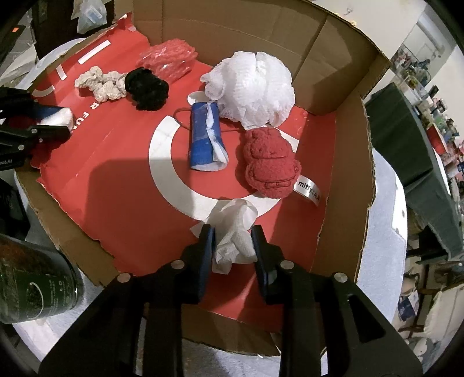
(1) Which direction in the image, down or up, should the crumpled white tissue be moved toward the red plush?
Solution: up
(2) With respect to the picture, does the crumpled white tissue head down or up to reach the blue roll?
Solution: up
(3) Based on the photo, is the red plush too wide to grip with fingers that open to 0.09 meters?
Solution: no
